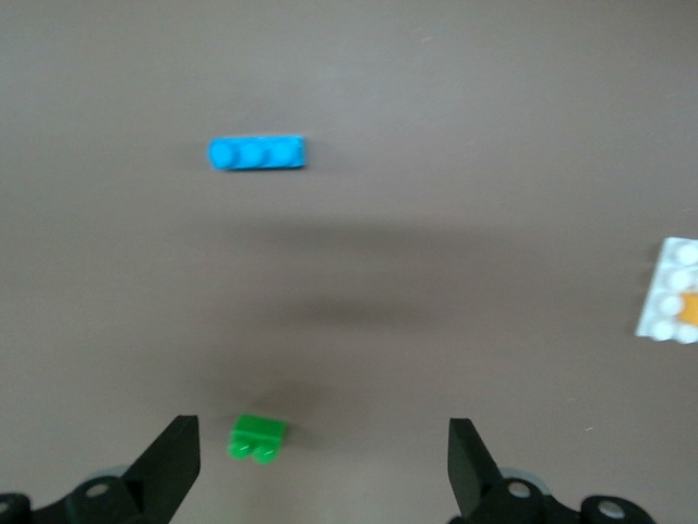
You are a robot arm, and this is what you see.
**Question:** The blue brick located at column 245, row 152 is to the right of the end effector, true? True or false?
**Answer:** False

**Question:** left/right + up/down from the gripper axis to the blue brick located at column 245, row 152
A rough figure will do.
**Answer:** Left by 0.10 m / up by 0.16 m.

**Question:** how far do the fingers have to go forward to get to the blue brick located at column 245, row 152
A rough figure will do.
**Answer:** Roughly 0.28 m.

